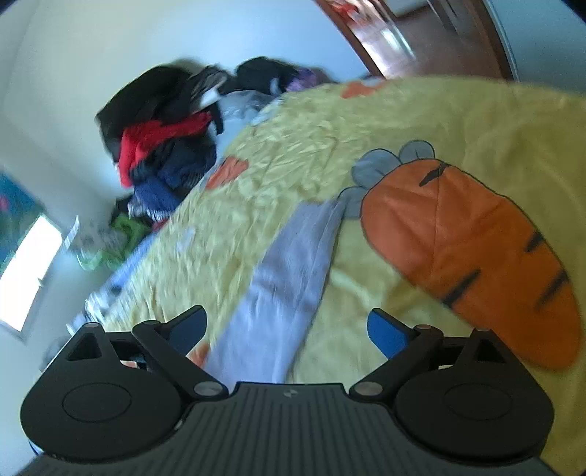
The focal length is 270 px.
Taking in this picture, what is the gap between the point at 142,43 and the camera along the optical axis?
1324 millimetres

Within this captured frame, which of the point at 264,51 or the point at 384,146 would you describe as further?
the point at 264,51

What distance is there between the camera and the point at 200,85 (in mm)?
1385

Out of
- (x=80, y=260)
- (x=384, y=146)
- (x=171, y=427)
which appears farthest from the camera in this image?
(x=80, y=260)

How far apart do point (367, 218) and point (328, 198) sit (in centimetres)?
5.5

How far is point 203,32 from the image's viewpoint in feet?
4.389

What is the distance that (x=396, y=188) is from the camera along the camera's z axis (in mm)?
195

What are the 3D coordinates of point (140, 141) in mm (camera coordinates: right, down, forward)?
(-796, -556, 1220)

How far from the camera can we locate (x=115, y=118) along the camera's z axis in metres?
1.184

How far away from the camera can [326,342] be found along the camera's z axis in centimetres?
16.9

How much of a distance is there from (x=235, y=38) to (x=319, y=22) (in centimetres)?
56.3

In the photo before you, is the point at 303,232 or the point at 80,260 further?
the point at 80,260

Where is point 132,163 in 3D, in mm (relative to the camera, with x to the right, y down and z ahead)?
(-905, -474, 1329)

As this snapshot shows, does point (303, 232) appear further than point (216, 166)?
No

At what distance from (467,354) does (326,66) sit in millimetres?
1940

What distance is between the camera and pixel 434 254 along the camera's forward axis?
14.8 cm

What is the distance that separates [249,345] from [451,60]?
2250mm

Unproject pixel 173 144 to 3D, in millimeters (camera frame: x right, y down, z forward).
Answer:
(-624, -544, 1297)

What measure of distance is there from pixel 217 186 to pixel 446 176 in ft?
1.371

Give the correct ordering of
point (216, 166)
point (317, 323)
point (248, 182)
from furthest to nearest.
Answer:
point (216, 166) > point (248, 182) > point (317, 323)

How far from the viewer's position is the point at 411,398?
0.166 feet

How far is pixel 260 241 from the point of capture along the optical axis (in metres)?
0.288

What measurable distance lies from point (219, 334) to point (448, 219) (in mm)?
222
